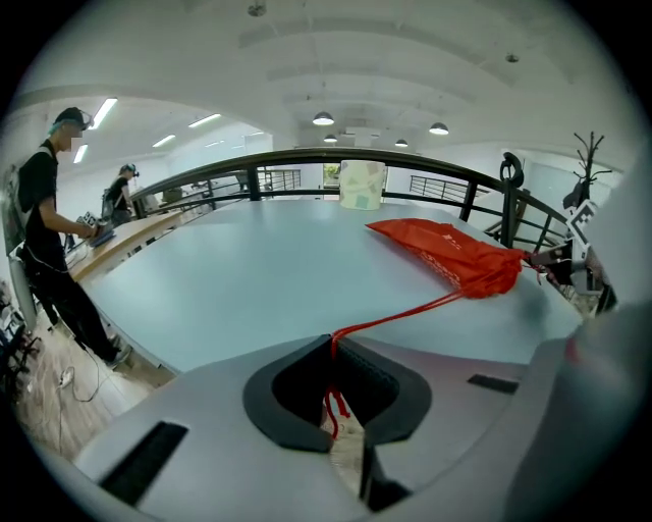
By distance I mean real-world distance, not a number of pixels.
Report the point-to-point distance between the point at [460, 337] and the point at [221, 133].
About 631.8 centimetres
How far from the camera would you say the point at [460, 337] is?
About 12.7 centimetres
Which has the larger depth value, the point at [238, 188] or the point at [234, 195]?
The point at [238, 188]
delta depth the point at [259, 279] vs the point at [413, 336]?
About 7.7 centimetres
Guess how far the point at [307, 192] is from the lens.
About 85.0 centimetres
